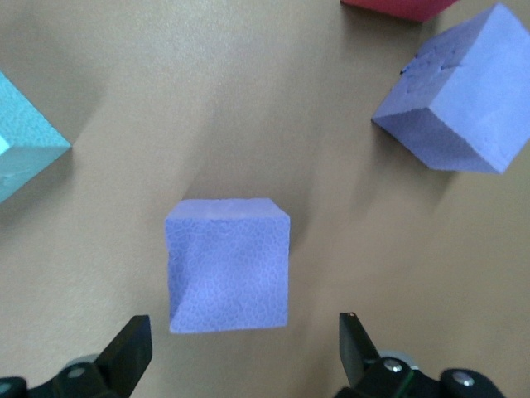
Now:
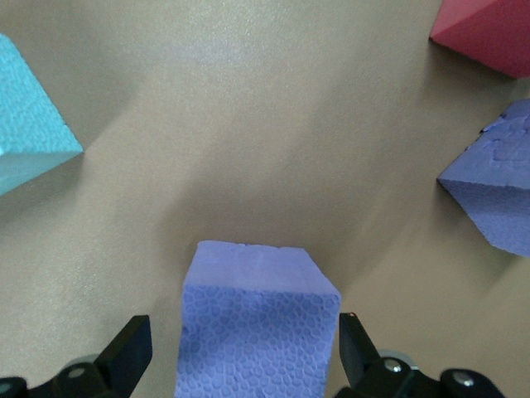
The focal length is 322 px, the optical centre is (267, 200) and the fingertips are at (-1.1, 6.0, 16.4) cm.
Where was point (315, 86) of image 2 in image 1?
[252, 59]
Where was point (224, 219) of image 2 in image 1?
[198, 182]
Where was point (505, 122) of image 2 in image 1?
[417, 60]
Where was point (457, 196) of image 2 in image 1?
[390, 130]
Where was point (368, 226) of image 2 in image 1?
[320, 169]
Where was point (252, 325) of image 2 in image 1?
[222, 247]
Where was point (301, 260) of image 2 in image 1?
[265, 203]
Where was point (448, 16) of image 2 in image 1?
out of view
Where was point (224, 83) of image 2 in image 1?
[176, 69]
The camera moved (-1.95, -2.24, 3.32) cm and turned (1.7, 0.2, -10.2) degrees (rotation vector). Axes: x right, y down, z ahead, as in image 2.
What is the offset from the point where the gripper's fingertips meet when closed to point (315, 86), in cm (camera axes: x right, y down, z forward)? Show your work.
Match in image 1: (252, 59)
Lens distortion: small
Without the rotation = (252, 59) rotated by (-1.7, -0.2, 10.2) degrees = (275, 70)
Disparity in x = 275 - 315 = -40 px
Pixels from centre = 275 - 267 = 8 px
Depth = (focal length × move right - pixels from centre × move ahead) / disparity = (322 × (-1.95) - 8 × 3.32) / (-40) = (-627.9 - 26.56) / (-40) = -654.46 / (-40) = 16.4 cm
Right of the camera = (x - centre x) × depth / focal length = (315 - 267) × 16.4 / 322 = 2.4 cm
Down from the camera = (y - centre y) × depth / focal length = (86 - 200) × 16.4 / 322 = -5.8 cm
From the fingertips = (right, down, depth) - fingertips = (2.4, -5.8, 16.4) - (-1.1, 6.0, 16.4) = (3.5, -11.8, 0.0) cm
Between the fingers? no
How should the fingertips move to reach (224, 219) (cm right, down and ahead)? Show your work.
Match in image 1: (198, 182)
Lens distortion: small
Without the rotation = (198, 182) rotated by (-1.7, -0.2, 10.2) degrees = (200, 179)
Disparity in y = 179 - 219 = -40 px
Pixels from centre = 179 - 200 = -21 px
Depth = (focal length × move down - pixels from centre × move ahead) / disparity = (322 × (-2.24) - (-21) × 3.32) / (-40) = (-721.28 - (-69.72)) / (-40) = -651.56 / (-40) = 16.3 cm
Right of the camera = (x - centre x) × depth / focal length = (224 - 267) × 16.3 / 322 = -2.2 cm
Down from the camera = (y - centre y) × depth / focal length = (219 - 200) × 16.3 / 322 = 1.0 cm
From the fingertips = (right, down, depth) - fingertips = (-2.2, 1.0, 16.3) - (-1.1, 6.0, 16.4) = (-1.1, -5.0, -0.1) cm
Between the fingers? no
